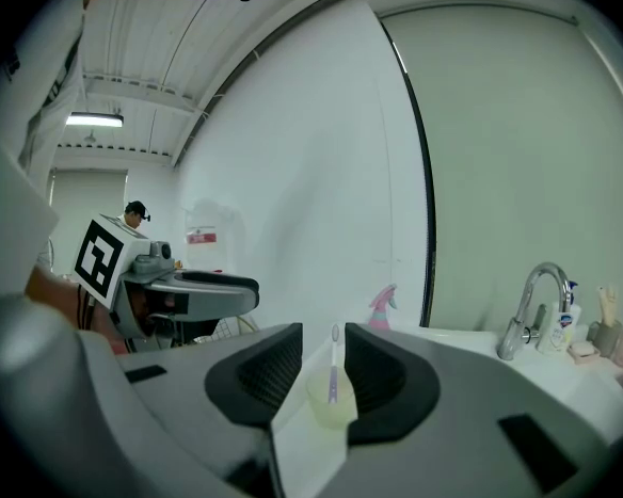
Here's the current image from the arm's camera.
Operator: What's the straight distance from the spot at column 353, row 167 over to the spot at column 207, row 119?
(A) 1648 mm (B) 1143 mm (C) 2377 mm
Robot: C
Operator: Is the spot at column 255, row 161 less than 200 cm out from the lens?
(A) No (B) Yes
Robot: B
